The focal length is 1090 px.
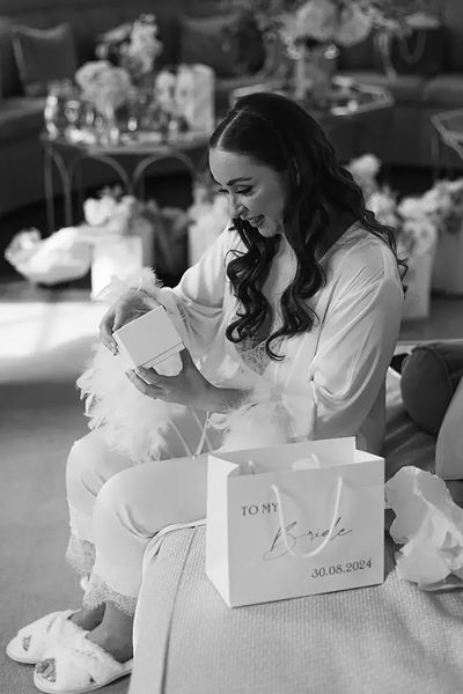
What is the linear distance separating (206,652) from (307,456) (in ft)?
1.02

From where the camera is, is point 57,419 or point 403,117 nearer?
point 57,419

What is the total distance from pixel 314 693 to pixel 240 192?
2.56 ft

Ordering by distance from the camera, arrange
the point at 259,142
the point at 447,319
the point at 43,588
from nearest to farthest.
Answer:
the point at 259,142 < the point at 43,588 < the point at 447,319

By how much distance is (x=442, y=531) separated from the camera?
5.13 feet

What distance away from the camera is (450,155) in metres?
6.12

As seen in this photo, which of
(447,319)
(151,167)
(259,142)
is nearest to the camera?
(259,142)

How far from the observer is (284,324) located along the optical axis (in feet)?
5.97

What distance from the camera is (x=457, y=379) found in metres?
1.95

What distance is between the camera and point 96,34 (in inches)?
242

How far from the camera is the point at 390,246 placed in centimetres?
178

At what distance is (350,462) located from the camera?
1.54 meters

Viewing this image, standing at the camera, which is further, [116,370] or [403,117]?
[403,117]

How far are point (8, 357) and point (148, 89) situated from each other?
57.4 inches

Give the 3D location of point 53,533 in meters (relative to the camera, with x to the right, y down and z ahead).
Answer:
(-0.40, 0.42, 2.42)

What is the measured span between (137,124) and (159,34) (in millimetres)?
2178

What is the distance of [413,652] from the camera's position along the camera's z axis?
4.56ft

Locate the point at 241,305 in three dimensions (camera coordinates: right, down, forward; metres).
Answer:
(0.02, -0.07, 1.92)

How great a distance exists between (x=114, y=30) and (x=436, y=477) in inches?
196

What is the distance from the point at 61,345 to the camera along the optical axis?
12.0ft

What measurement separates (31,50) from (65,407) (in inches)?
121

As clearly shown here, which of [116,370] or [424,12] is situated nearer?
[116,370]

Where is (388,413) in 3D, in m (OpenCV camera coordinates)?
(0.30, 0.13, 2.09)
